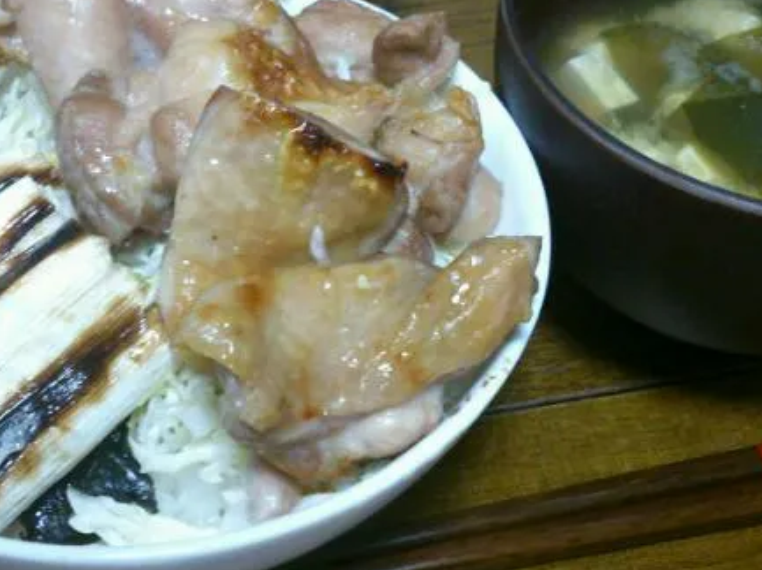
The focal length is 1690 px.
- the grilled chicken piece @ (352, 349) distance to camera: 29.5 cm
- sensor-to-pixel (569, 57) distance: 37.2 cm
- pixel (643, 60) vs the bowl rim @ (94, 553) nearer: The bowl rim @ (94, 553)
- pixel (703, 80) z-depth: 37.2 cm
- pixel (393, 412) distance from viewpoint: 29.1 cm
